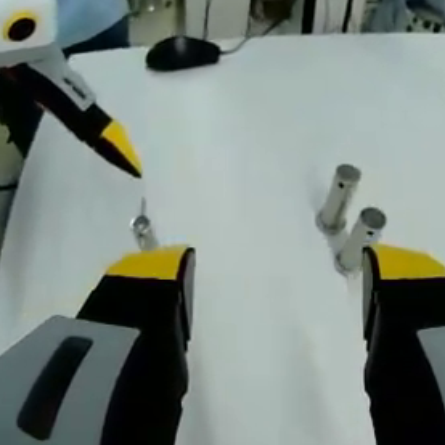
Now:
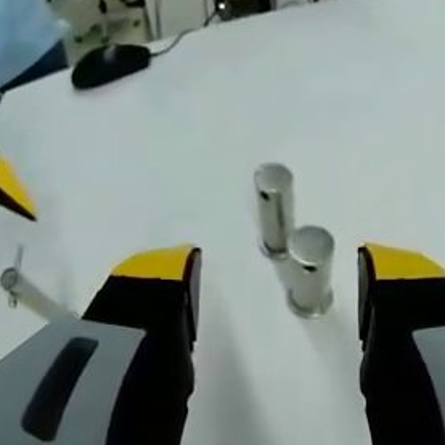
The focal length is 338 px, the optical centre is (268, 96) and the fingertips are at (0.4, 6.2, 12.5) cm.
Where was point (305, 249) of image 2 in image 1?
[370, 220]
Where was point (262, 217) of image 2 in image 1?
[328, 201]
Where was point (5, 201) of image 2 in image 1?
[117, 160]
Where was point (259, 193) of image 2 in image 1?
[336, 183]
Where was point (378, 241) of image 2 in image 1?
[386, 242]
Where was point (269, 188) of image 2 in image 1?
[344, 180]
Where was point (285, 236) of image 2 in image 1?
[340, 217]
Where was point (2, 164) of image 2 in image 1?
[118, 128]
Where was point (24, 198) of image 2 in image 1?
[135, 159]
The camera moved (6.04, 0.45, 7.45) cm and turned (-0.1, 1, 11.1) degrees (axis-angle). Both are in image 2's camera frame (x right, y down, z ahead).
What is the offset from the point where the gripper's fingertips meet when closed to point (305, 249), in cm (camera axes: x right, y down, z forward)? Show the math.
In image 1: (370, 220)
Lens distortion: too large to triangulate
Estimated depth ≈ 12.5 cm
Right of the camera ≈ 1.5 cm
Down from the camera ≈ 6.1 cm
From the fingertips = (right, down, depth) - fingertips = (1.5, 6.1, 12.5) - (0.4, 6.2, 12.5) = (1.1, -0.1, 0.0) cm
If I closed now, would that point be between the fingertips? yes
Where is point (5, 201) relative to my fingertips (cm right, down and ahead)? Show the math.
In image 1: (117, 160)
Lens distortion: too large to triangulate
Estimated depth ≈ 16.8 cm
Right of the camera ≈ -17.7 cm
Down from the camera ≈ 7.1 cm
From the fingertips = (right, down, depth) - fingertips = (-17.7, 7.1, 16.8) - (0.4, 6.2, 12.5) = (-18.1, 0.9, 4.3) cm
If I closed now, would that point be between the fingertips? no
